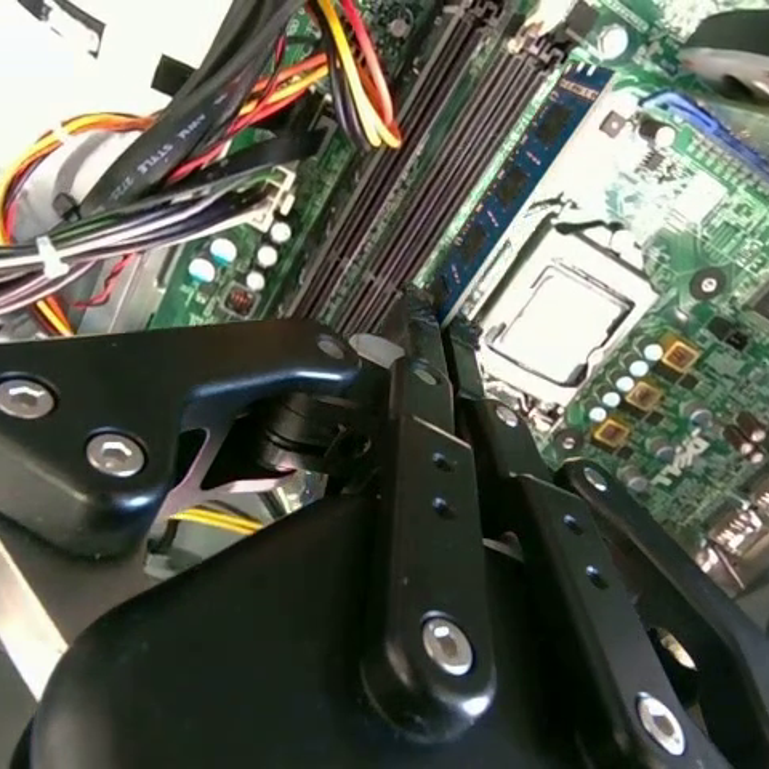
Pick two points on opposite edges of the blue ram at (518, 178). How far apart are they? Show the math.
Actual span ≈ 7.2 cm
Endpoints: (439, 298), (594, 66)
Apparent span = √((594 - 439)² + (298 - 66)²) = 279 px
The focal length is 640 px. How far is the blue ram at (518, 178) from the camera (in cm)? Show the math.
Distance from the camera = focal length × actual span / apparent span = 640 × 7.2 / 279 = 16.5 cm
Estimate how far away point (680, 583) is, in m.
0.10
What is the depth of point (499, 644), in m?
0.07
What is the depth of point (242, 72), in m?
0.12
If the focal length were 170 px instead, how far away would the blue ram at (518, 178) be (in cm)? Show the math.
Distance from the camera = focal length × actual span / apparent span = 170 × 7.2 / 279 = 4.4 cm
